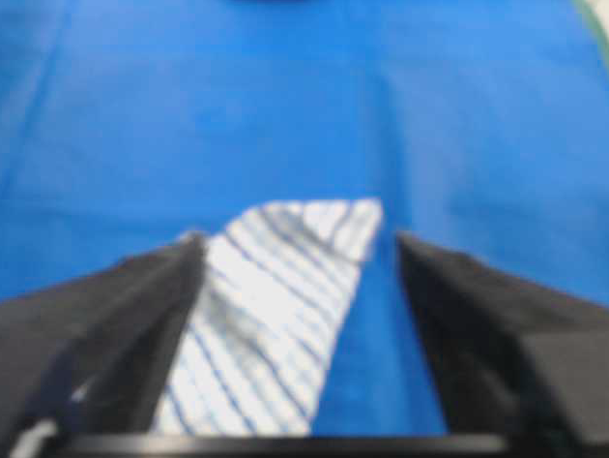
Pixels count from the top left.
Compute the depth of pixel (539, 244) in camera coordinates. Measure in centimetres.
47.1
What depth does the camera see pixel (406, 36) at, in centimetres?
66.3
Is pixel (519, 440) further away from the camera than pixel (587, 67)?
no
